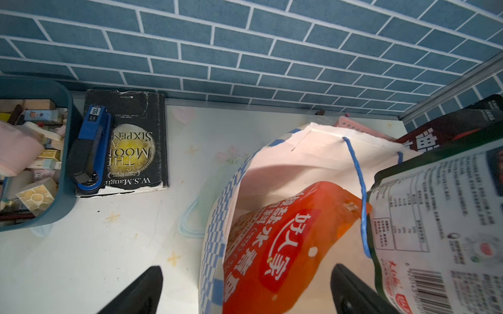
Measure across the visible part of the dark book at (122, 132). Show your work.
True size: about 21.3 cm
Edges: (122, 92), (122, 193)
Size in the image = 193 - 92 = 101 px
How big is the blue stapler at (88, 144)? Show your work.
True size: about 14.7 cm
Edges: (81, 189), (96, 105)
Size in the image = sqrt((96 - 81)^2 + (189 - 105)^2) = 85 px
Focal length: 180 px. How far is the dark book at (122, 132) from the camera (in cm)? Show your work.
Depth = focal length * true size / size in the image = 180 * 21.3 / 101 = 38.0 cm
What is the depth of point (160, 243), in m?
0.334
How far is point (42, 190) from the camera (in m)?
0.270
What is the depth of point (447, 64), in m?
0.468
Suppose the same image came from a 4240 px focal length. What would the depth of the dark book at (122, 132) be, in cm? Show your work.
Depth = focal length * true size / size in the image = 4240 * 21.3 / 101 = 894.2 cm
